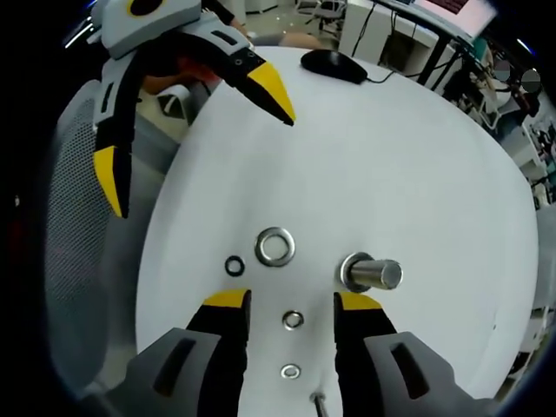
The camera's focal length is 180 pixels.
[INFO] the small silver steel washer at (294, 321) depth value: 14.3 centimeters
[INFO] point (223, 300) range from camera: 8.9 centimeters
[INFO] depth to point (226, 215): 17.0 centimeters
